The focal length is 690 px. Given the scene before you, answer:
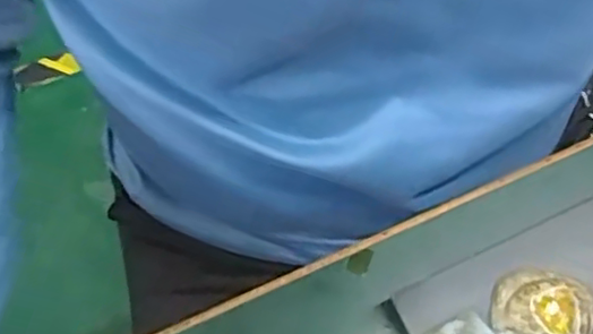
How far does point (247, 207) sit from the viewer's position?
1.366 ft

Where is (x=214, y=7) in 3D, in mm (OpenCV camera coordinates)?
(-30, -60, 258)

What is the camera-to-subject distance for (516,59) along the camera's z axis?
11.79 inches

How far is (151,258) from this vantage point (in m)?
0.52

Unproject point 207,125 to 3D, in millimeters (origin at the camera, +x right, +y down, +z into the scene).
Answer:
(-44, -22, 355)

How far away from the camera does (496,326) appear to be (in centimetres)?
27.8

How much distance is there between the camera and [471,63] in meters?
0.31

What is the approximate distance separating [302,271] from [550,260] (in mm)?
115

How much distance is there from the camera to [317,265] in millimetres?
318

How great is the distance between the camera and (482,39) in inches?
11.48

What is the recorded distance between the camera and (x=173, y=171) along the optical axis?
0.41 m

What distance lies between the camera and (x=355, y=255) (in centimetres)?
31.6

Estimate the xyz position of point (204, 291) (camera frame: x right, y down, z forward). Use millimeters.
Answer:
(-65, 89, 511)
